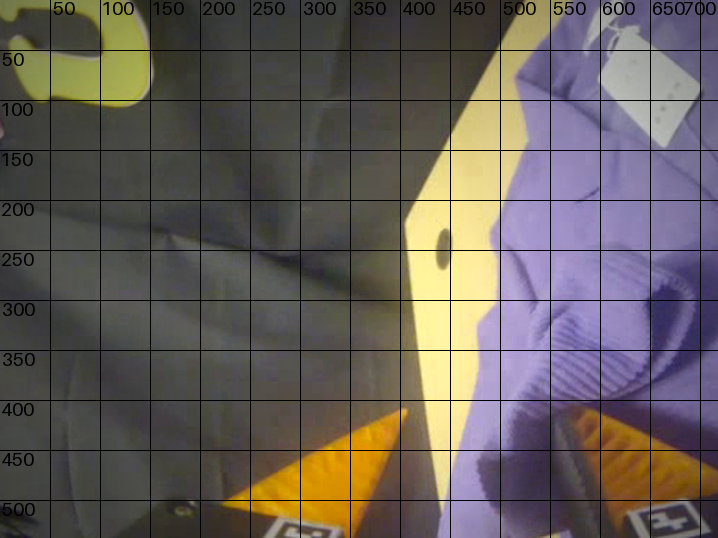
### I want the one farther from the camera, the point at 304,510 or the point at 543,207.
The point at 543,207

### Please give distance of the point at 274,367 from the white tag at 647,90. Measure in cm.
87.4 centimetres

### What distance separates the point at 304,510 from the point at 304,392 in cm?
87.1 centimetres

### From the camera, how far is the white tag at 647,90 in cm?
21.3 centimetres

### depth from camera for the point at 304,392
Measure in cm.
92.2 centimetres

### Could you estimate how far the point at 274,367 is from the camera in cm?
93.1 centimetres

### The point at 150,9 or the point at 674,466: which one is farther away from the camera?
The point at 150,9

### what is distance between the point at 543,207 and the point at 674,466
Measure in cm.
27.3 centimetres

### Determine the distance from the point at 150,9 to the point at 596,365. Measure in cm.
61.6 centimetres

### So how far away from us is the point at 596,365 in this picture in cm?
12.2 centimetres

